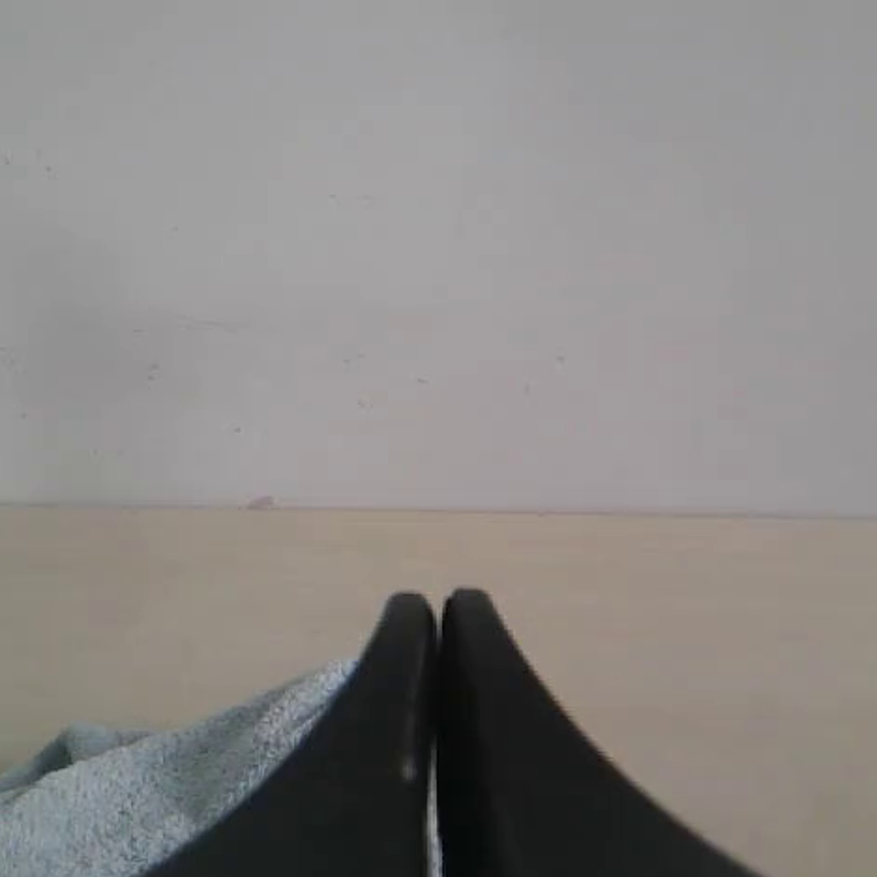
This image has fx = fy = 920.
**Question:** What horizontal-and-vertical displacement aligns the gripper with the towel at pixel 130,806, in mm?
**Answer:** left: 133 mm, down: 231 mm

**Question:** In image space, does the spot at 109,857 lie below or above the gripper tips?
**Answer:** below

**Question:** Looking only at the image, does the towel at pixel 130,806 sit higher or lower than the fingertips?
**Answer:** lower

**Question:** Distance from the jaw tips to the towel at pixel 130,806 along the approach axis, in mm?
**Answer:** 218 mm

